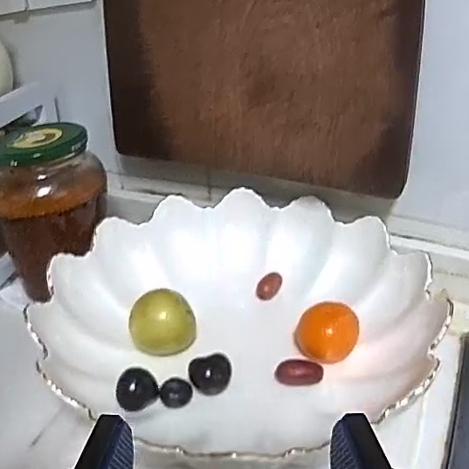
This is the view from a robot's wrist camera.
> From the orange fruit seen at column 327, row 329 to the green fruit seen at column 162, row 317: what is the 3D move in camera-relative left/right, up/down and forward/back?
11.3 cm left, 0.8 cm up and 0.4 cm forward.
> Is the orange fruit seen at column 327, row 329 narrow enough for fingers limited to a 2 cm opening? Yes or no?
No.
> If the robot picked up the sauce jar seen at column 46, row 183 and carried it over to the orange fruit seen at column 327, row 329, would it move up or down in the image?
Down.
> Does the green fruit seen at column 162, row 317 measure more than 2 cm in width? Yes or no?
Yes.
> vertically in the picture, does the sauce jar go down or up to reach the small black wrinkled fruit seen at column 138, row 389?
Down.
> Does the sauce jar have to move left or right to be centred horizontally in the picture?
Right.
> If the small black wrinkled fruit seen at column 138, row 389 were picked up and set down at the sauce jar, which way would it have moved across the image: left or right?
Left.
